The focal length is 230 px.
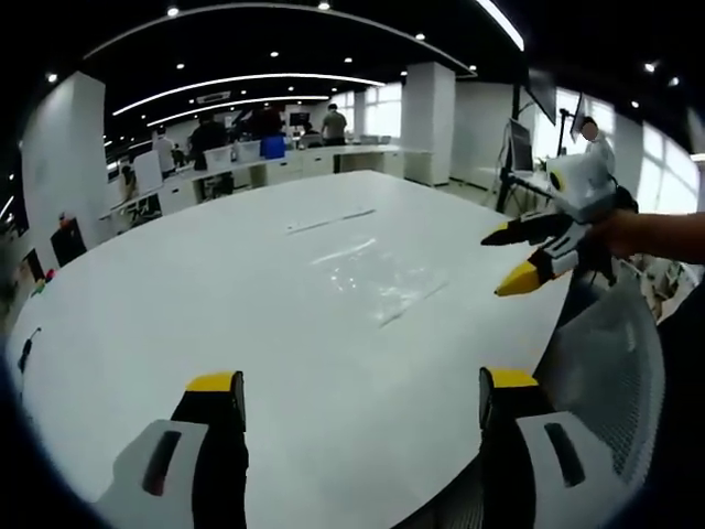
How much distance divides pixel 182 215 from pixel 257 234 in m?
0.548

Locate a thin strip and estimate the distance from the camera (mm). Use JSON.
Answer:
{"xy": [331, 222], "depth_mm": 641}

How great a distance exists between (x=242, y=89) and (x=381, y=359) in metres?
7.221

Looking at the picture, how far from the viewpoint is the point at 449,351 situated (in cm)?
28.0

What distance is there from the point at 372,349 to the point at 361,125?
22.947 feet

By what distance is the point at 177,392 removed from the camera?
19.7cm

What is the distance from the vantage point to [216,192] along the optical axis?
3.271 m

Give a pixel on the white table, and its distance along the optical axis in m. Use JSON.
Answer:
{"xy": [220, 287], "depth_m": 0.387}

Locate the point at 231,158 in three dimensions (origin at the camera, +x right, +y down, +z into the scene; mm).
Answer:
(-1444, -1218, 2177)

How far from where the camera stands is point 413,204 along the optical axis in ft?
2.614

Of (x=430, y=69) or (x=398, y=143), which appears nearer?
(x=430, y=69)

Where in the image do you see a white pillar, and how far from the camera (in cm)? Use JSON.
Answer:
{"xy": [430, 121], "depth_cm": 388.9}

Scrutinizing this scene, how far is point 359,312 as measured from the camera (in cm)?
34.6

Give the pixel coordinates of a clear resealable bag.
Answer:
[375,276]

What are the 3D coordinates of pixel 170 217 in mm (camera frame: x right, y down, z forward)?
(-849, -214, 782)

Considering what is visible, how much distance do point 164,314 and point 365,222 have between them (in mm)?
542

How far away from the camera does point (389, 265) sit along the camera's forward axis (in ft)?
1.507

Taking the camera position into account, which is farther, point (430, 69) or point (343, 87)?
point (343, 87)

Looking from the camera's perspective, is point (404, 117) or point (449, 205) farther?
point (404, 117)

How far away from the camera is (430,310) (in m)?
0.348

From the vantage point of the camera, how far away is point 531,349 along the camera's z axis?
262 millimetres
